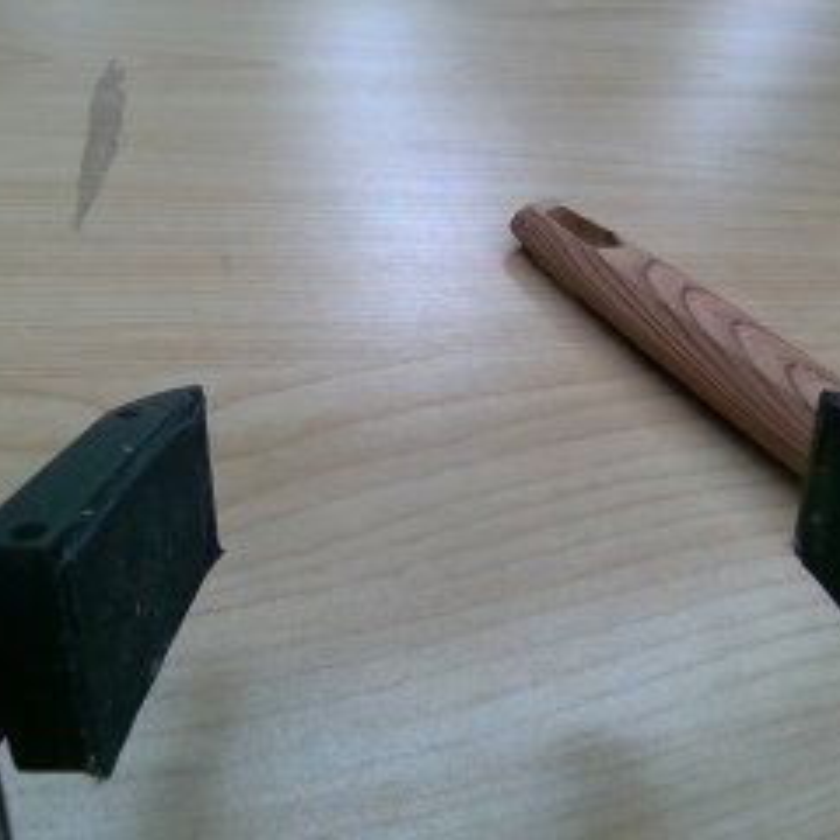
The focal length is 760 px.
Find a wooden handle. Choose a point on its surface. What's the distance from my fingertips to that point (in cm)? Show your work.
Where the fingertips would meet: pixel (498, 433), depth ≈ 11.2 cm
Wooden handle: pixel (761, 383), depth ≈ 15.6 cm
Forward = object depth − fingertip depth = 15.6 − 11.2 = 4.4 cm
Right of the fingertips ≈ 5.8 cm
Down from the fingertips ≈ -1.0 cm
Distance = √(forward² + right² + down²) = √(4.4² + 5.8² + (-1.0)²) = 7.3 cm
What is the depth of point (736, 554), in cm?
14.5
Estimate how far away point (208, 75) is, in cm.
24.8
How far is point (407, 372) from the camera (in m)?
0.166
